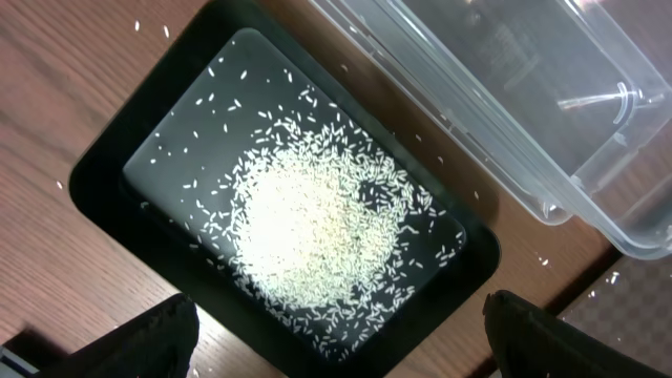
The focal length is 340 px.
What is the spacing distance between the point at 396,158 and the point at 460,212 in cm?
6.9

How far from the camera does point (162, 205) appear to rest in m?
0.276

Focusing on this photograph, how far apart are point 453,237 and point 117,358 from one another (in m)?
0.261

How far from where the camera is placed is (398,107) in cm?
26.6

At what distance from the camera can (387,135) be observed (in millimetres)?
265

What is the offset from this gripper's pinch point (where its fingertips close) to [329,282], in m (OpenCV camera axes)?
(-0.007, 0.045, 0.194)

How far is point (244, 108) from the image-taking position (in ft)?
0.858

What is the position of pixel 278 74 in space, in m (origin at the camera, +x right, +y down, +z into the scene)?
(-0.045, -0.087, 0.257)

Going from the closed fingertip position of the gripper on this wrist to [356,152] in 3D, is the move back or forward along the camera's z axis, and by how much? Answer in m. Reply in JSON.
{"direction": "forward", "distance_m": 0.173}

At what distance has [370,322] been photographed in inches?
11.71

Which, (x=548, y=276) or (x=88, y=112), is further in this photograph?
(x=548, y=276)

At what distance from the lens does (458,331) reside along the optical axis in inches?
11.99

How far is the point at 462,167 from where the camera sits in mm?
275

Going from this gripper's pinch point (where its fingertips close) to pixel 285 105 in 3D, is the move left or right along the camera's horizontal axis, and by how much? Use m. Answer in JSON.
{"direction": "left", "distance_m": 0.040}

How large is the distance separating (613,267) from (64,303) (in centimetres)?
47.6

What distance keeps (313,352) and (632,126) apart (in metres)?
0.322

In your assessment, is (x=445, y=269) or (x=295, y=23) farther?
(x=445, y=269)

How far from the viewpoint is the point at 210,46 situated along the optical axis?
0.806 feet

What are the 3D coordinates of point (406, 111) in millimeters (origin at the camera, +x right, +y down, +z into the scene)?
(53, -61, 266)

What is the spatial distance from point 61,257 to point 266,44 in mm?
247

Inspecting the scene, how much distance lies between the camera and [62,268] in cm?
28.7

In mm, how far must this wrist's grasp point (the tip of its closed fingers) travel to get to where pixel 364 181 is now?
184

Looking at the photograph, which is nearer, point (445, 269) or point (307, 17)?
point (307, 17)

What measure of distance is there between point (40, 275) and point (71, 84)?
0.541 ft

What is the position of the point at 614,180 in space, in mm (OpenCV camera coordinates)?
(226, -8, 275)
